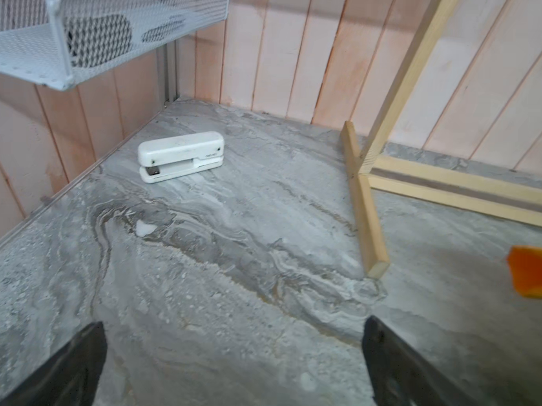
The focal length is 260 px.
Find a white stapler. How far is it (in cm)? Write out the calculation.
Pixel: (170, 157)
Edges: (140, 163), (224, 148)
Apparent size = sqrt((224 - 140)^2 + (163 - 148)^2) = 85 px
True size: about 10.0 cm
Distance from the camera = focal length * true size / apparent size = 260 * 10.0 / 85 = 30.6 cm
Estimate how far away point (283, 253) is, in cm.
25.1
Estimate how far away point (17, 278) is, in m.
0.21
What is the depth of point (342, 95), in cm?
44.6
